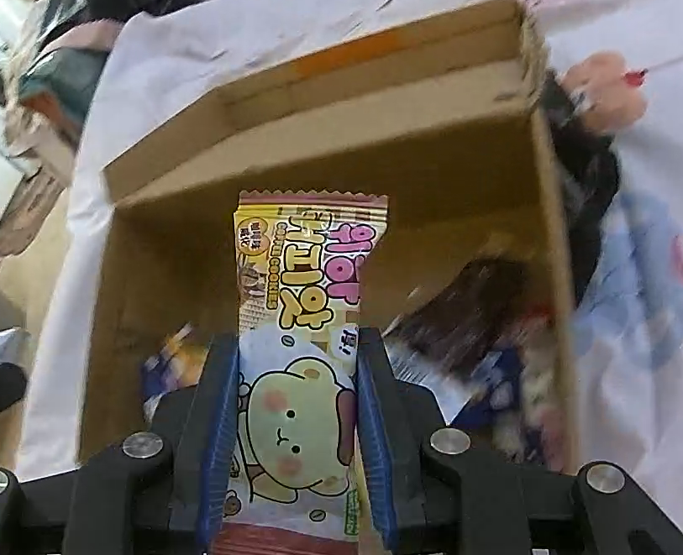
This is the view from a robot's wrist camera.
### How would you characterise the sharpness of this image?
Somewhat soft and blurry

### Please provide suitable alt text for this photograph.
A gripper holds a wrapped snack over an open cardboard box.

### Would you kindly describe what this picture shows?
A gripper with black and blue fingers holds a colourful snack packet bearing a cartoon character above an open cardboard box that contains other items, all resting on a white fabric surface.

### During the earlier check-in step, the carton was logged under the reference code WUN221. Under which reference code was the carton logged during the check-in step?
The carton was logged under the reference code WUN221.

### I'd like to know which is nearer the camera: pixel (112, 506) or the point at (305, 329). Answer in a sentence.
Pretty sure it's pixel (112, 506).

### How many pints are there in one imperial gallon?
Eight pints

